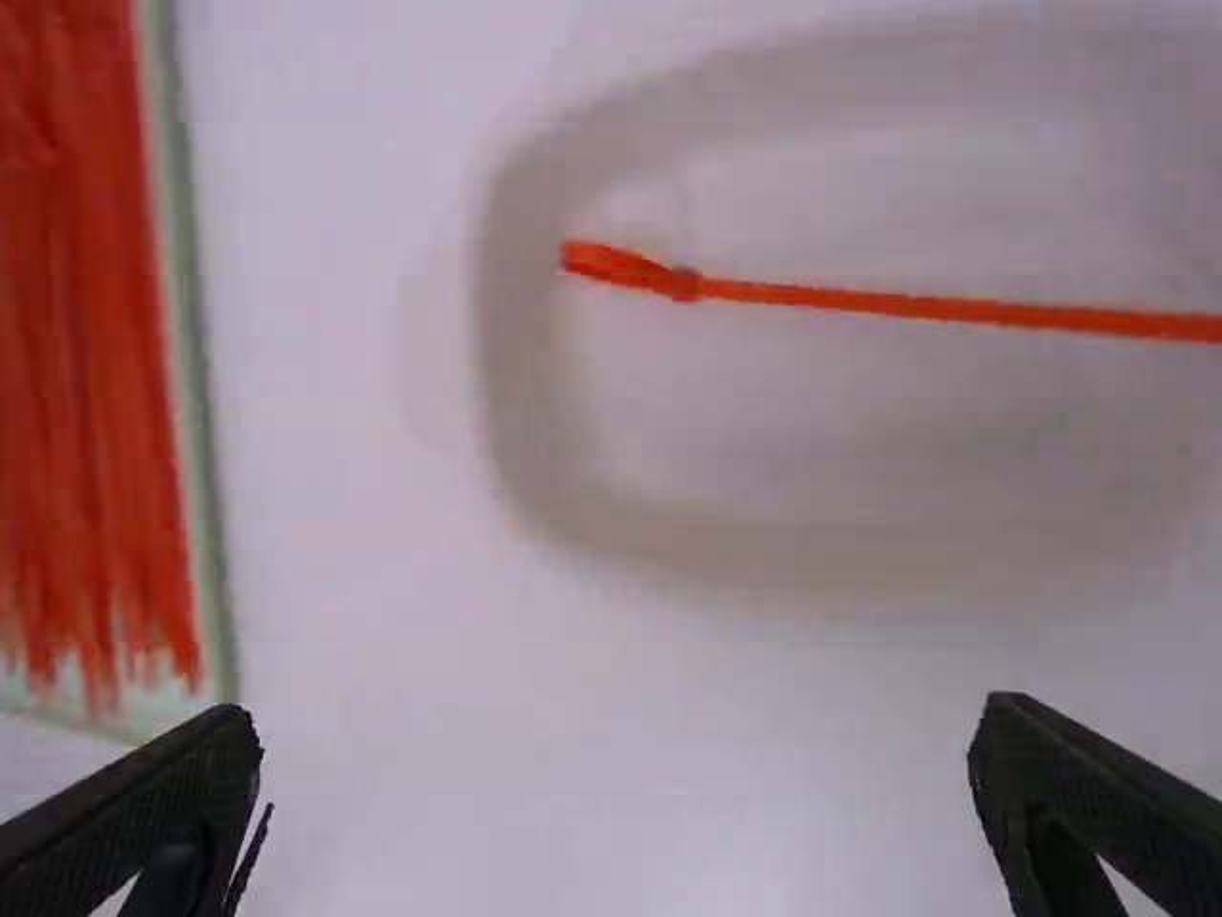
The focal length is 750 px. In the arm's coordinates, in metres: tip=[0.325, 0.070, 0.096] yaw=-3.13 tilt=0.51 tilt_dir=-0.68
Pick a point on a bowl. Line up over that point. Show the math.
Bowl: at (802, 461)
Where the gripper would land: (805, 528)
Offset right in the image: about -0.001 m
Offset up in the image: about 0.019 m
Image right, in the arm's axes = (cos(yaw), sin(yaw)) = (cos(-3.13), sin(-3.13)) = (-1.000, -0.012)
Image up, in the arm's axes = (-sin(yaw), cos(yaw)) = (0.012, -1.000)
Move = offset right * image right + offset up * image up = -0.001 * (-1.000, -0.012) + 0.019 * (0.012, -1.000) = (0.001, -0.019) m
Target = tip + move = (0.325, 0.070) + (0.001, -0.019) = (0.326, 0.051) m
Distance to move = sqrt(0.001^2 + (-0.019)^2) = 0.019 m
Already lined up (within 0.02 m)? 0.019 < 0.02, so yes
